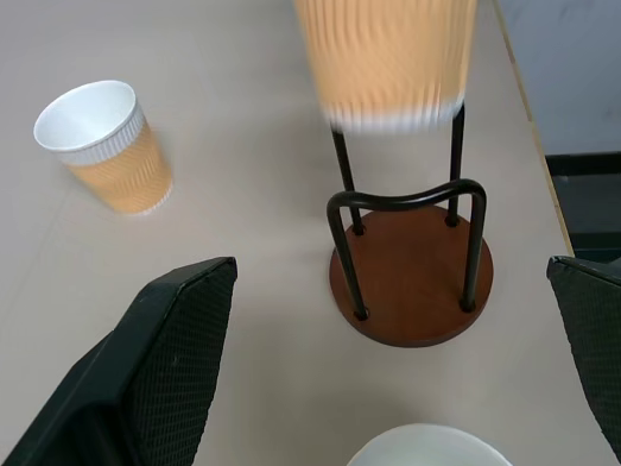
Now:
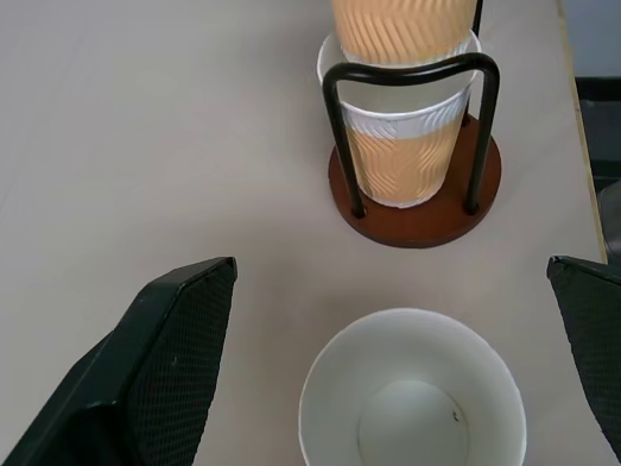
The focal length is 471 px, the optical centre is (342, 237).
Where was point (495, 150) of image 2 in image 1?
[486, 250]
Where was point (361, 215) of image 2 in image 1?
[363, 318]
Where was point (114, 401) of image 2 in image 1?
on the gripper
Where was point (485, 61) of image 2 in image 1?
[472, 186]
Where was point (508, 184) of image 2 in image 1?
[501, 279]
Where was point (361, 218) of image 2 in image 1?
[363, 320]
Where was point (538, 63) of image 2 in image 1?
[517, 162]
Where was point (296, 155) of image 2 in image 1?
[295, 256]
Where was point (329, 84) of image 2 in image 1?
[332, 208]
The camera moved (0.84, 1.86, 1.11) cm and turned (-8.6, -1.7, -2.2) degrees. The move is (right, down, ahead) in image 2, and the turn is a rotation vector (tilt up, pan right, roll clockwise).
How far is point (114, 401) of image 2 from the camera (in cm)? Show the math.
In image 1: it moves with the camera, so can't triangulate
Depth ≈ 5.7 cm
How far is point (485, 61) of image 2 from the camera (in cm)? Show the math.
In image 1: (472, 186)
Lens distortion: small
With the camera's turn undone = (472, 186) rotated by (8.6, 1.7, 2.2) degrees = (494, 118)
Parallax in y = 118 − 61 = 57 px
Pixels from centre = 118 − 237 = -119 px
Depth = (focal length × move down − pixels from centre × move ahead) / parallax = (471 × 1.86 − (-119) × 1.11) / 57 = (876.06 − (-132.09)) / 57 = 1008.15 / 57 = 17.7 cm
